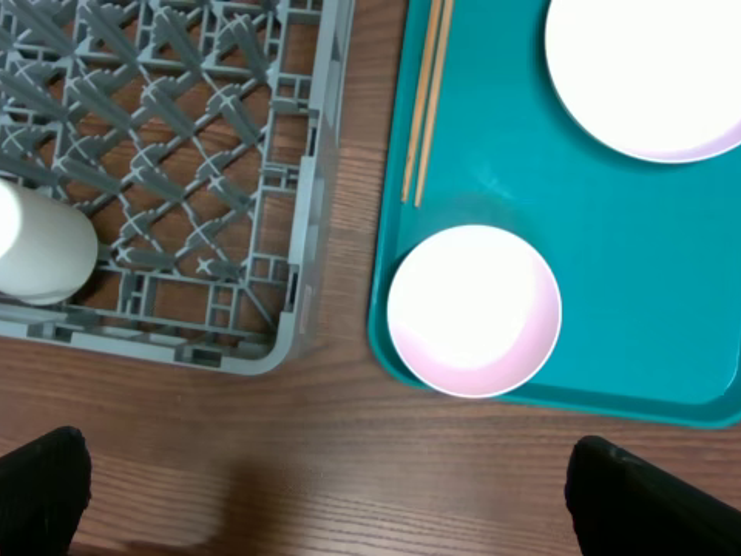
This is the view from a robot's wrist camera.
Input: left shift needed to align gripper with the teal tray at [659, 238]? Answer yes or no.
Output: No
Input: left shift needed to align gripper with the small white cup? Answer yes or no.
Output: Yes
Input: How much further along its pointing direction must the tool tip go to reach the level of the small white cup? Report lengths in centimeters.
Output: 19.3 centimetres forward.
Input: With 60 centimetres more along my pointing direction, would I still be short of the teal tray? Answer yes or no.
Output: No
